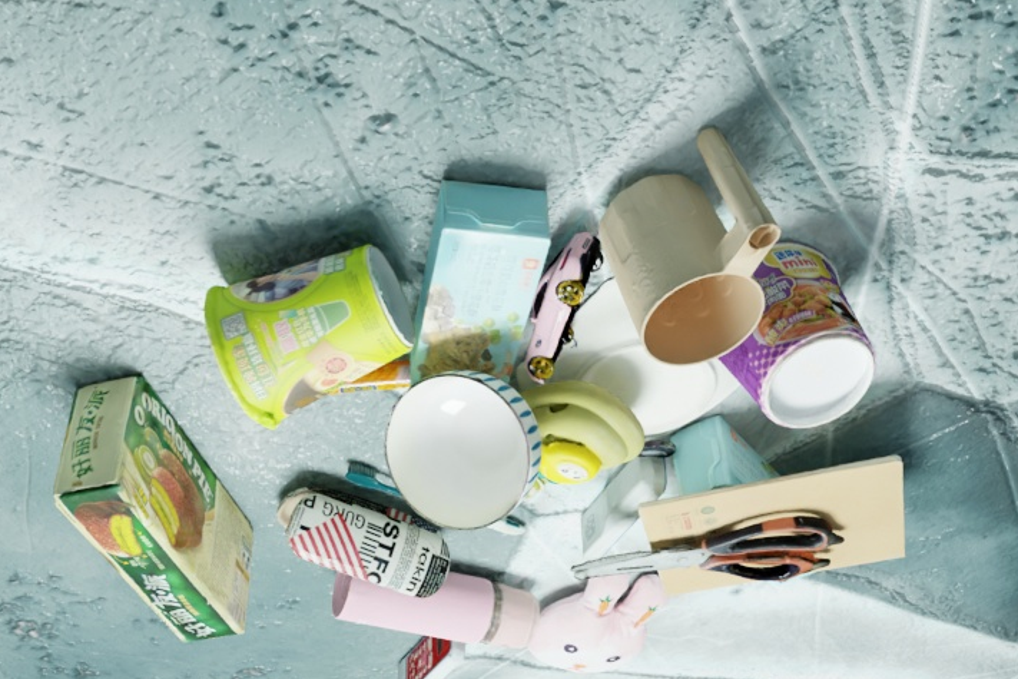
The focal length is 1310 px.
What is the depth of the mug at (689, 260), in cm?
86.4
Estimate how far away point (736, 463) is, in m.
1.112
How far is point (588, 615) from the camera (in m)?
1.298
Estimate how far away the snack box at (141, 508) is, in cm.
110.8
